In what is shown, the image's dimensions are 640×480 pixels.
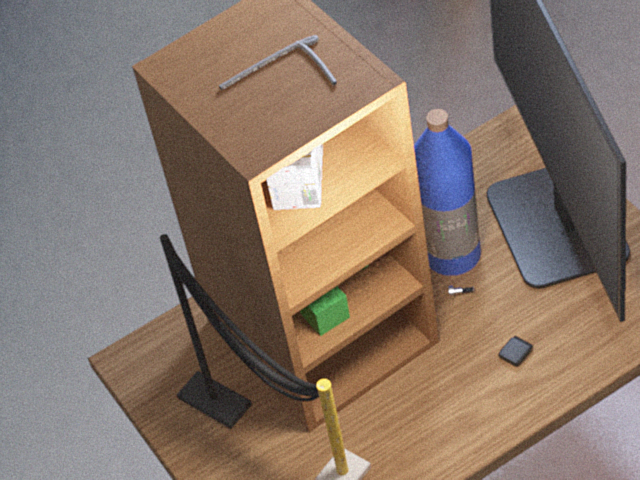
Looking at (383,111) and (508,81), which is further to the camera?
(508,81)

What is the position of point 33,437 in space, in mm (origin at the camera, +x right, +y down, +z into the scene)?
(-555, 382, 3508)

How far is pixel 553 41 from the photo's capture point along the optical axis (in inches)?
96.38

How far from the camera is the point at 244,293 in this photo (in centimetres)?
249.2

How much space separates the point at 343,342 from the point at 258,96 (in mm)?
428

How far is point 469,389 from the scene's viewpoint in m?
2.631

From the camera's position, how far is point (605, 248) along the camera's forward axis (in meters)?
2.500

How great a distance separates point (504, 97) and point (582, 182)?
55.28 inches

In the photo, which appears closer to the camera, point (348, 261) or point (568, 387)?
point (348, 261)

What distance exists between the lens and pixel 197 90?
7.521ft

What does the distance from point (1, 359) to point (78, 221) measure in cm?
36.8

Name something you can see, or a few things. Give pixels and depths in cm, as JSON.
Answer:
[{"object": "monitor", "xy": [568, 157], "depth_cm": 256.4}]

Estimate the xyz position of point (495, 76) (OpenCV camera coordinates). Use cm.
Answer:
(38.2, -35.6, 394.9)

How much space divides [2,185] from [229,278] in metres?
1.535

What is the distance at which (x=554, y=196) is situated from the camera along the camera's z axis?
109.66 inches

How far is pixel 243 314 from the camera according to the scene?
2.561 meters

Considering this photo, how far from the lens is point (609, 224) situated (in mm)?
2436

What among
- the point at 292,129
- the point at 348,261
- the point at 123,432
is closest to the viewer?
the point at 292,129
